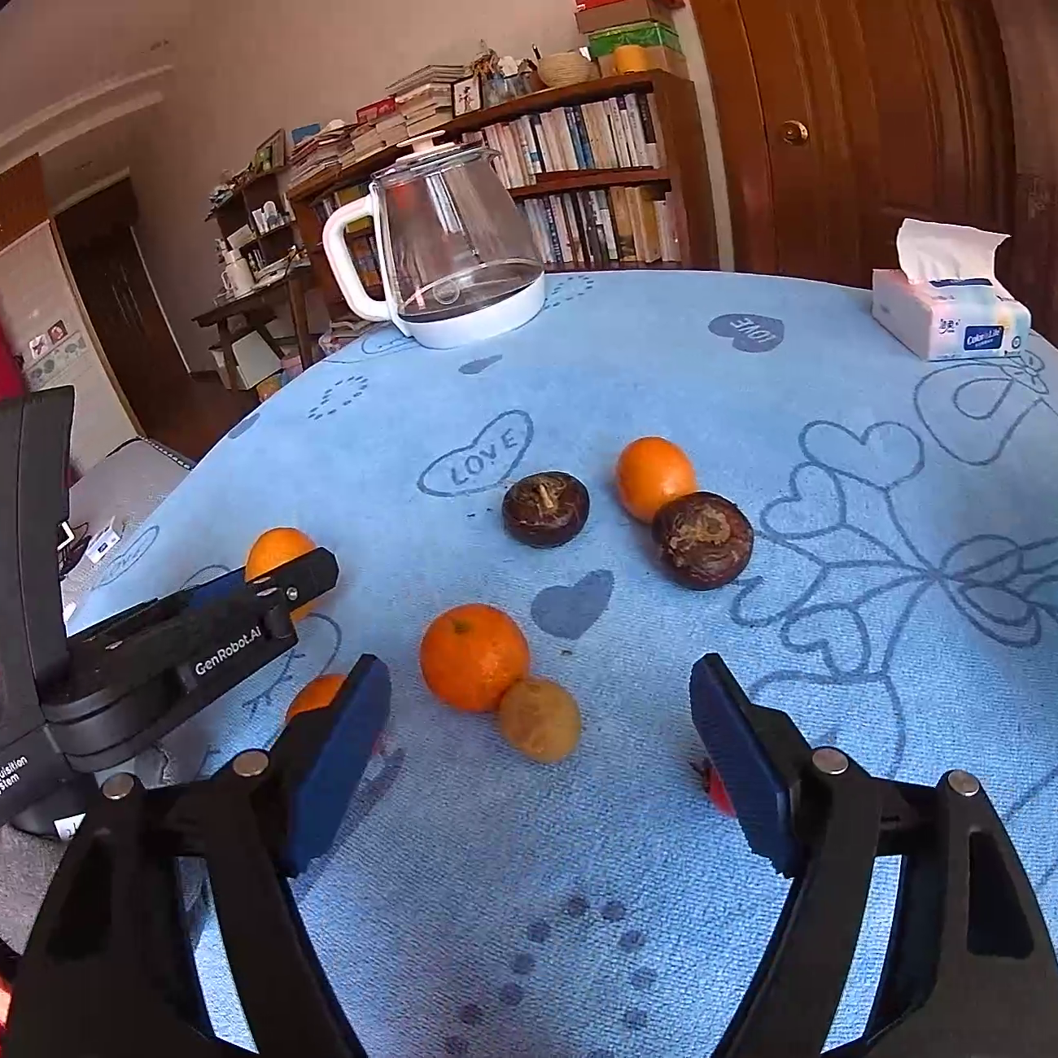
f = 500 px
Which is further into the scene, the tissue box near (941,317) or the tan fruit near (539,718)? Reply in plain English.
Between the tissue box near (941,317) and the tan fruit near (539,718), the greater distance from the camera belongs to the tissue box.

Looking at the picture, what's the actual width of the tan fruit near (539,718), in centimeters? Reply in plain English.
The width of the tan fruit near (539,718) is 2.8 centimeters.

